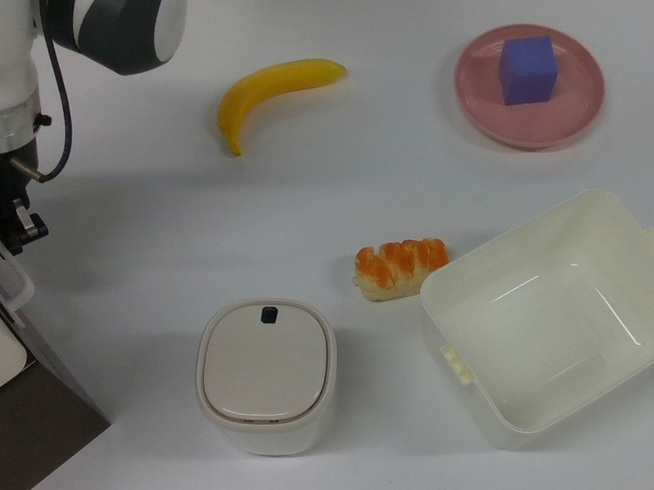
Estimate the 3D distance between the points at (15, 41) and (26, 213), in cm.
19.1
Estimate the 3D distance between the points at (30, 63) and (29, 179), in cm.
12.1
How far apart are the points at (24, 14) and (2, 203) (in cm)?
20.2
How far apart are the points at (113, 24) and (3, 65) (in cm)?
8.7
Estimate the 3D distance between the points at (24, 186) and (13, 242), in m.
0.067
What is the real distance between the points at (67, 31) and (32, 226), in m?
0.194
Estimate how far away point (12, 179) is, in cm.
67.5
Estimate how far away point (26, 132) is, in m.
0.640
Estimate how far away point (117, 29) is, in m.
0.599
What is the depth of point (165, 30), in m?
0.618
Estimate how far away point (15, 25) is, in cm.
56.1
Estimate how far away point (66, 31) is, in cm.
61.4
